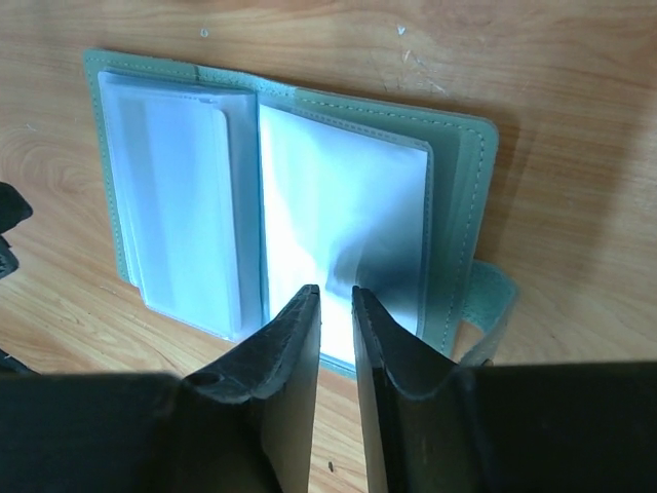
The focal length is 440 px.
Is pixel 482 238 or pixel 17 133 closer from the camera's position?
pixel 482 238

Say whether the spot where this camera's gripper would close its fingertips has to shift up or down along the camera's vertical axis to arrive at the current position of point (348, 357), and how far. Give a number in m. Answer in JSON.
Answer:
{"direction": "down", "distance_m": 0.024}

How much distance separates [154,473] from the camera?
3.2 cm

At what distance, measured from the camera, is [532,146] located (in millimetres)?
110

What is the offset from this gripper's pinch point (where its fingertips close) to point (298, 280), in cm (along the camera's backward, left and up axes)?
(-0.9, 0.9, 0.5)

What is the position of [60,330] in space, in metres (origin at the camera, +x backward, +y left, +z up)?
(-0.290, 0.175, -0.054)

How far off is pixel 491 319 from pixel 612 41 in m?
0.08

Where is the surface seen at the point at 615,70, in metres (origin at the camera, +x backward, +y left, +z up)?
(-0.095, -0.064, 0.039)

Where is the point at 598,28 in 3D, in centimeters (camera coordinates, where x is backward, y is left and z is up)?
(-9.4, -5.9, 4.8)

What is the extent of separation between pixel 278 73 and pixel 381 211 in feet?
0.18

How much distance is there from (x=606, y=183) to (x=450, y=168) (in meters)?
0.04

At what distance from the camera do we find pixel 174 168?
0.16m

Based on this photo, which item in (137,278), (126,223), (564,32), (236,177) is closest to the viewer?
(564,32)

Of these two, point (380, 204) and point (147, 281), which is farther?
point (147, 281)

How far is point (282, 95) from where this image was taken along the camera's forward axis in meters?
0.14

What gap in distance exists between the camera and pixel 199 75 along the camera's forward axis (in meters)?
0.15

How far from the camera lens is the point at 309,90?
133 mm

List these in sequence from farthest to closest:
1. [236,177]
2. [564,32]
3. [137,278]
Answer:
[137,278], [236,177], [564,32]

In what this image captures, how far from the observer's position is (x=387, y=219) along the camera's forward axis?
0.13 metres

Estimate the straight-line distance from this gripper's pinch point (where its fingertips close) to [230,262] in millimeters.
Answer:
39

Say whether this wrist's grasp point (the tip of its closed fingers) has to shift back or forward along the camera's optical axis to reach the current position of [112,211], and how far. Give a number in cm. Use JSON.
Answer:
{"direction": "forward", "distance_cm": 5.8}

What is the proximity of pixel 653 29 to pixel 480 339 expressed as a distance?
0.286 feet

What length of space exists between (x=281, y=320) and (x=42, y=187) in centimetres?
19.2

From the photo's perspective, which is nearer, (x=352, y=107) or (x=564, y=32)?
(x=564, y=32)

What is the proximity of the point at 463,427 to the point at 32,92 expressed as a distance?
241 millimetres

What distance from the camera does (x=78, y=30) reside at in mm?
174

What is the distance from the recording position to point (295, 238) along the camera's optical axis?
15.1 cm
